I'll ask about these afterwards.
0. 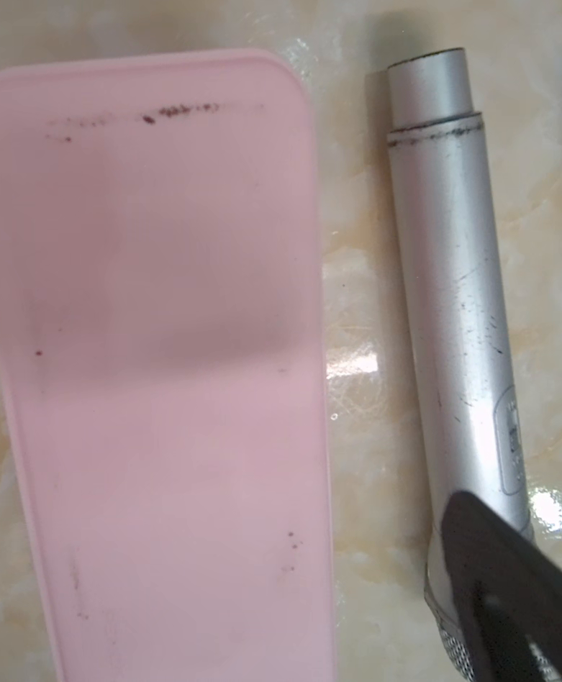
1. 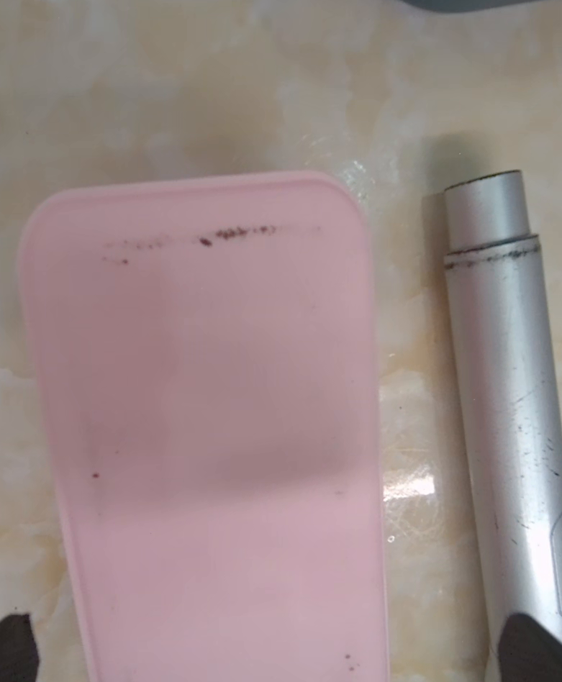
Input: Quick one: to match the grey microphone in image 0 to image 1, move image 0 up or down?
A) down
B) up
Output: A
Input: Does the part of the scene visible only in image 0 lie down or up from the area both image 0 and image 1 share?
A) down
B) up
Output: A
